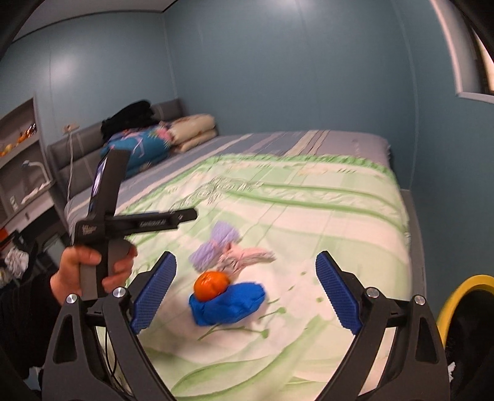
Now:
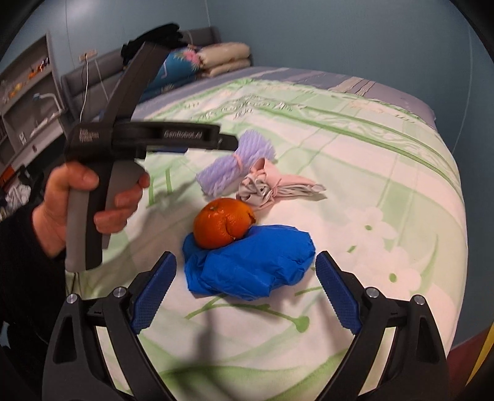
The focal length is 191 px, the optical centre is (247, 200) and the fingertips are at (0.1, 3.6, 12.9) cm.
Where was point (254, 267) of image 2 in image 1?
[230, 304]
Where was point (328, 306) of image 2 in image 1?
[279, 322]
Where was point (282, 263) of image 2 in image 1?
[245, 300]
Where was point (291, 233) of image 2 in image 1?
[251, 284]
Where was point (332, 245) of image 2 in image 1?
[278, 288]
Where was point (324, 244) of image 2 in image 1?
[274, 288]
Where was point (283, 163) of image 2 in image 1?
[246, 239]
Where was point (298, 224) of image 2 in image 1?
[256, 279]
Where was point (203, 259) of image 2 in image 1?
[202, 307]
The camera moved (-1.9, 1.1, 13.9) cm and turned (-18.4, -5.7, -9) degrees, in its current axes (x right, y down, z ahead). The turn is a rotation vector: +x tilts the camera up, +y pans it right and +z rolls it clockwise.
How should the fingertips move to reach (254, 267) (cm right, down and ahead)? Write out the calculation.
Match in image 1: (230, 304)
Lens distortion: too large to triangulate
Estimated depth ≈ 13.4 cm
Right of the camera ≈ 0.6 cm
Down from the camera ≈ 4.9 cm
Offset = (right, down, depth) − fingertips = (0.6, 4.9, 13.4) − (0.1, 3.6, 12.9) = (0.5, 1.3, 0.5) cm
Would closing now pinch that exact spot? maybe
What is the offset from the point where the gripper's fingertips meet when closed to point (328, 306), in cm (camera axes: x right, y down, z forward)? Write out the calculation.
Match in image 1: (279, 322)
Lens distortion: too large to triangulate
Estimated depth ≈ 13.1 cm
Right of the camera ≈ 6.8 cm
Down from the camera ≈ 8.9 cm
Offset = (right, down, depth) − fingertips = (6.8, 8.9, 13.1) − (0.1, 3.6, 12.9) = (6.7, 5.3, 0.2) cm
Would closing now pinch that exact spot? no
